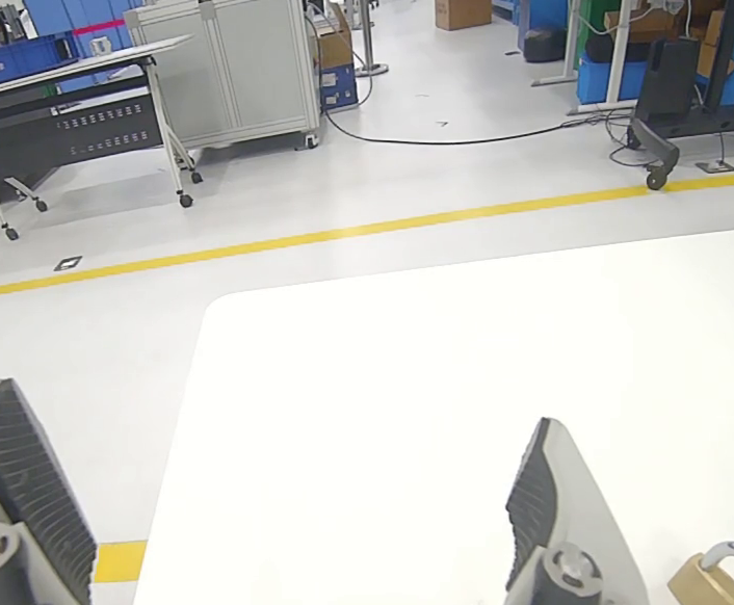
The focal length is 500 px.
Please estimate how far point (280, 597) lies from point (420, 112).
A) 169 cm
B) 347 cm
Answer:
B
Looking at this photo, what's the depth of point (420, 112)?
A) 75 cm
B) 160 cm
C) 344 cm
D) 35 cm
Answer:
C
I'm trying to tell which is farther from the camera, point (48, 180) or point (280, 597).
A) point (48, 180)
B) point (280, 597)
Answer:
A
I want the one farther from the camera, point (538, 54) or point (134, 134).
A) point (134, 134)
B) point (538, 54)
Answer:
B
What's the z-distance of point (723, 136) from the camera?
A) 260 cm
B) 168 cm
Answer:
A
